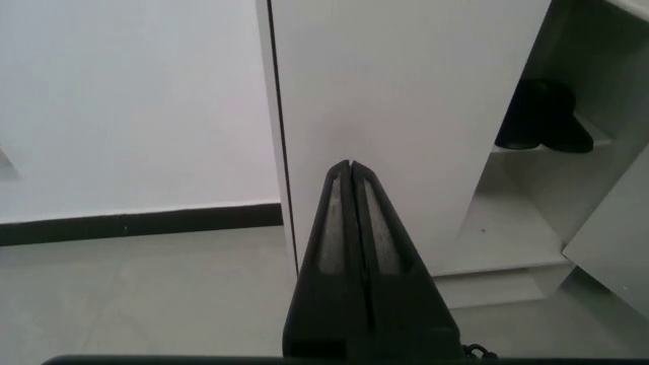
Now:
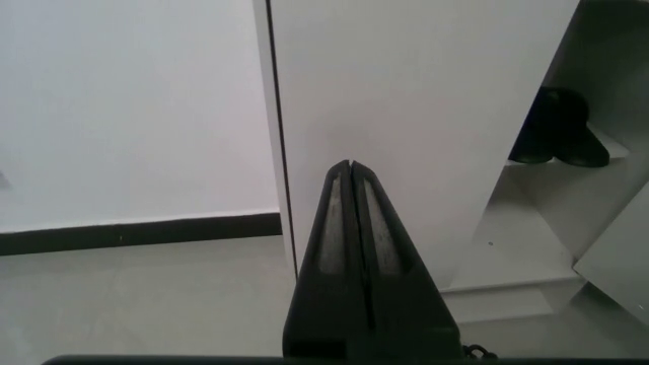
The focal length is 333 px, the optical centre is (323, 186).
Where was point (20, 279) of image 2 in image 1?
[27, 268]
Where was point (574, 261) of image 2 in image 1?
[562, 245]
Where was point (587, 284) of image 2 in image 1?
[576, 268]
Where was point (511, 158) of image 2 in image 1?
[498, 145]
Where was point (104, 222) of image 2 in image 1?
[109, 213]
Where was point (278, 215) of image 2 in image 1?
[279, 206]
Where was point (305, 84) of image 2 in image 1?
[304, 69]
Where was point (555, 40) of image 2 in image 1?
[534, 27]
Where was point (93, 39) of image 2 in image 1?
[100, 32]
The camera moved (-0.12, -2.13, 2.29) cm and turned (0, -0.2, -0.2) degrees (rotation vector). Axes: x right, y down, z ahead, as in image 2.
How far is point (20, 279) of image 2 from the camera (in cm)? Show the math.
Match in image 1: (27, 268)
Lens distortion: small
With the camera's turn undone = (27, 268) rotated by (0, 0.2, 0.2) degrees = (29, 267)
Disparity in y = 267 − 279 = -12 px
Pixels from centre = 267 − 186 = 81 px
Depth = (focal length × move down − pixels from centre × move ahead) ÷ disparity = (333 × (-2.13) − 81 × 2.29) ÷ (-12) = (-709.29 − 185.49) ÷ (-12) = -894.78 ÷ (-12) = 74.6 cm
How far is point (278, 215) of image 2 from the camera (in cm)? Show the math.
Match in image 1: (279, 206)
Lens distortion: small
With the camera's turn undone = (279, 206) rotated by (0, 0.2, 0.2) degrees = (280, 206)
Disparity in y = 206 − 215 = -9 px, too small to triangulate
Depth by eye ≈ 77.5 cm
